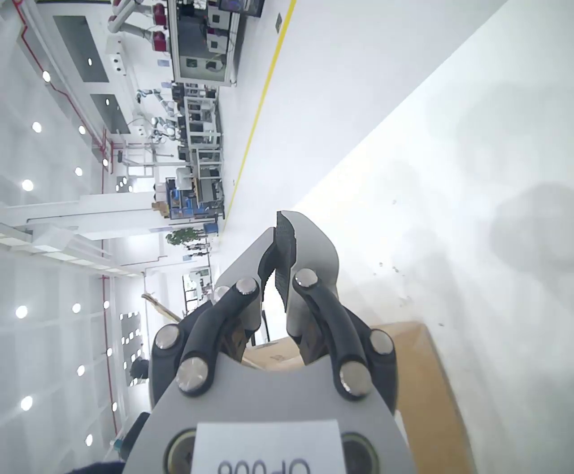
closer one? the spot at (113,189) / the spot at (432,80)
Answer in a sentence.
Of the spot at (113,189) and the spot at (432,80), the shallower in depth is the spot at (432,80).
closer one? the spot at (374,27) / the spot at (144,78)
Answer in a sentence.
Of the spot at (374,27) and the spot at (144,78), the shallower in depth is the spot at (374,27).
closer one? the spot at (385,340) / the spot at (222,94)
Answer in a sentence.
Of the spot at (385,340) and the spot at (222,94), the shallower in depth is the spot at (385,340).
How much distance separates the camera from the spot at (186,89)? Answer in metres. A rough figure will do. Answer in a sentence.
The depth of the spot at (186,89) is 4.7 metres.
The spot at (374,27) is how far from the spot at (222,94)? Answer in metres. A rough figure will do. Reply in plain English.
Straight-line distance, the spot at (222,94) to the spot at (374,27): 4.1 metres.
